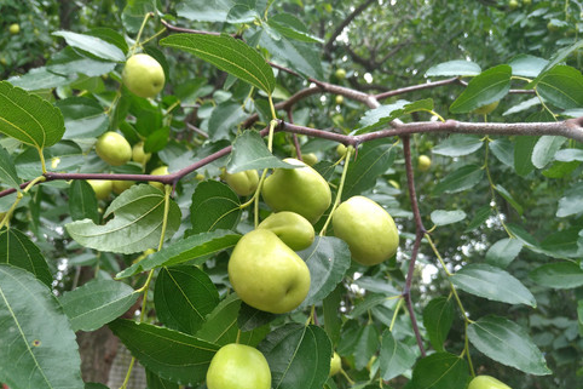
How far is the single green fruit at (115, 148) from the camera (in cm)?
30.3
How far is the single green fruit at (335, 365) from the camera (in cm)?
38.0
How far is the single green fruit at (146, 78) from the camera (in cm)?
29.4
